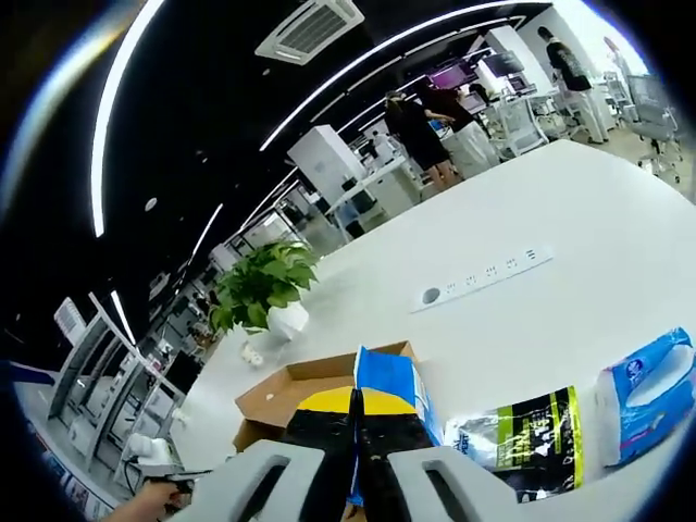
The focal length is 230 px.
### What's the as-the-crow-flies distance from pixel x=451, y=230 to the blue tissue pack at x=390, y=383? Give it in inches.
21.7 in

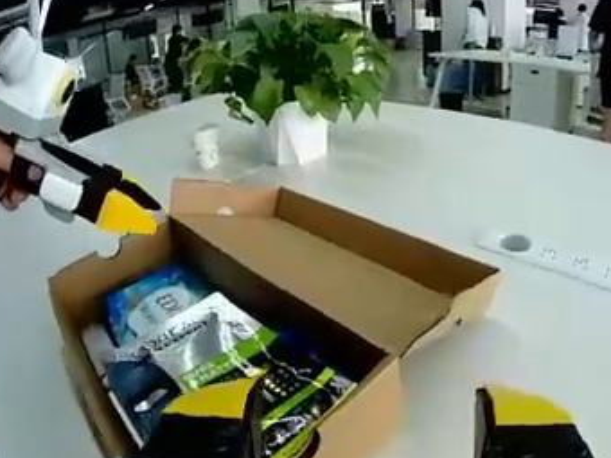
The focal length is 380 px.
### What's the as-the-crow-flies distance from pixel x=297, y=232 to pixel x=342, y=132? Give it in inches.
21.1 in

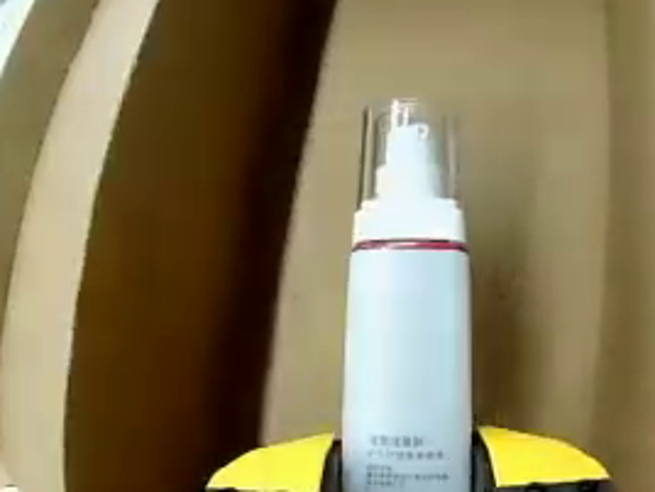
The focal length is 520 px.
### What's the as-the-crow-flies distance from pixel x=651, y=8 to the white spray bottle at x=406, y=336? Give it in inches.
4.7 in

